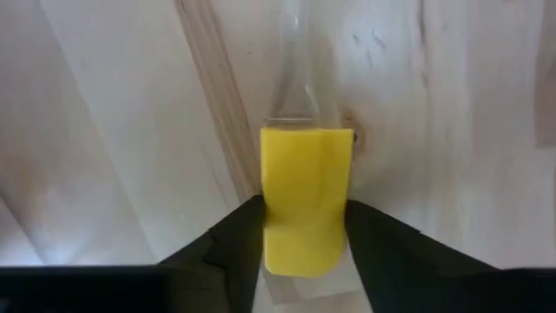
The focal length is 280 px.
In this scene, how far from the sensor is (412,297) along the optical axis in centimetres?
6.3

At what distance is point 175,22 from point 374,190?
0.272 feet

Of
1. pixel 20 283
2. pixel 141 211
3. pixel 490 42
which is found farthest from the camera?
pixel 141 211

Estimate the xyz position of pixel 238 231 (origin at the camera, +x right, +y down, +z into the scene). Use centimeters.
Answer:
(-1.1, 1.9, 7.5)

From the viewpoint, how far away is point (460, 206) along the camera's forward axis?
96 mm

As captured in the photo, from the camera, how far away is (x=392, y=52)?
0.082 meters

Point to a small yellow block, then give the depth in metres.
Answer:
[304, 183], 0.094 metres

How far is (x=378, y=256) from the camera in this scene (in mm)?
79

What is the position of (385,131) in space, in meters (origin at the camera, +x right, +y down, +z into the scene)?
(0.033, -0.009, 0.088)

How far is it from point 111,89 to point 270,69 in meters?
0.053

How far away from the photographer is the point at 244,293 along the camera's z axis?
0.246ft

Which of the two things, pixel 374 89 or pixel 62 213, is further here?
pixel 62 213

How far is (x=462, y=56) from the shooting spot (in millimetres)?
81

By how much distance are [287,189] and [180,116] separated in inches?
1.69

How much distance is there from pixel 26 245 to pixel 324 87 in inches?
5.12

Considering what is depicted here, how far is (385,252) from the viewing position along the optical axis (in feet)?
0.245

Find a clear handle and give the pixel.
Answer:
(297, 61)

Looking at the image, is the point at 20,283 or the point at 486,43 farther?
the point at 486,43

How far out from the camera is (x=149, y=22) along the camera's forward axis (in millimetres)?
85
